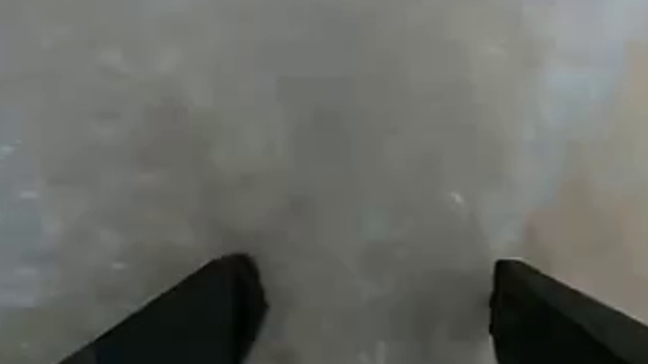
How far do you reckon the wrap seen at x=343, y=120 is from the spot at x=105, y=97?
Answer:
3.5 cm.
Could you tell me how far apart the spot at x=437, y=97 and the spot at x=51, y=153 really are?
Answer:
5.8 cm.
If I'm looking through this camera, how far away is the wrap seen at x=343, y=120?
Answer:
10.2 cm.
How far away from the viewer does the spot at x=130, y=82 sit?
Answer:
9.9 cm.
